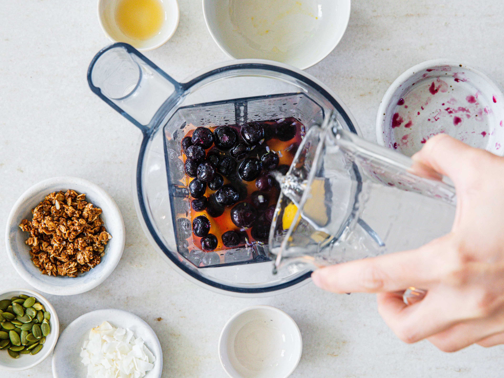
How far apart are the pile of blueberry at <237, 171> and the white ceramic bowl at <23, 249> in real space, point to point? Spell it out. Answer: twenty-two centimetres
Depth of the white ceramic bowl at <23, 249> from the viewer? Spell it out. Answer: forty-five centimetres
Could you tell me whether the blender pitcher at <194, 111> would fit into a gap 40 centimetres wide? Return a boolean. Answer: true
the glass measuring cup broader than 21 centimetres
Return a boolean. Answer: false
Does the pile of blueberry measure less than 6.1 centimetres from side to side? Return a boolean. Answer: false
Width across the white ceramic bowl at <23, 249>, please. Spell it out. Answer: eleven centimetres
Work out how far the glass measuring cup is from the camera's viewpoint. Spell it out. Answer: thirty-six centimetres
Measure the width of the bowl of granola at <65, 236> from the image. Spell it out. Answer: eleven centimetres
